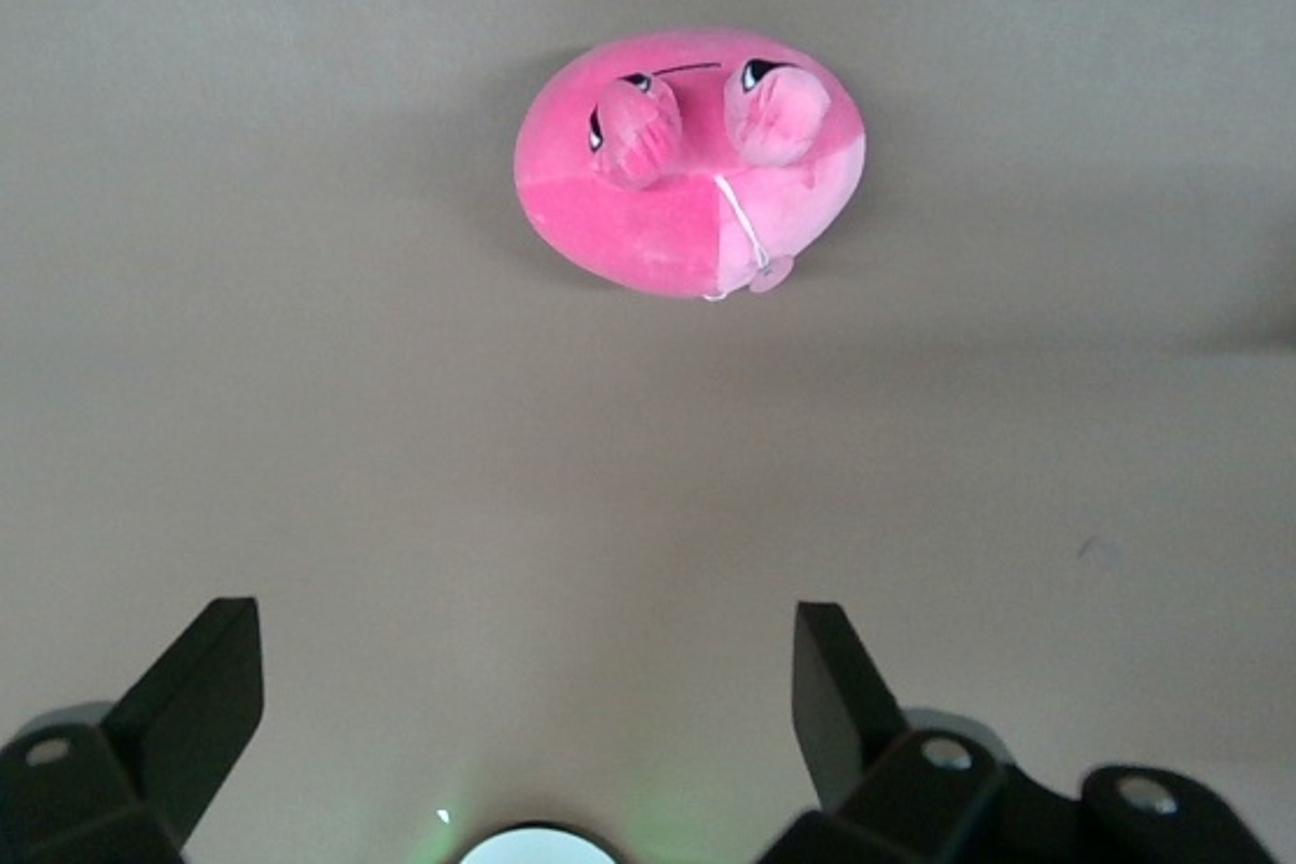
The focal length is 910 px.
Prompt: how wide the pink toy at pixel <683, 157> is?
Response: 18.7 centimeters

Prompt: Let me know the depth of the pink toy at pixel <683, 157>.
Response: 43.2 centimeters

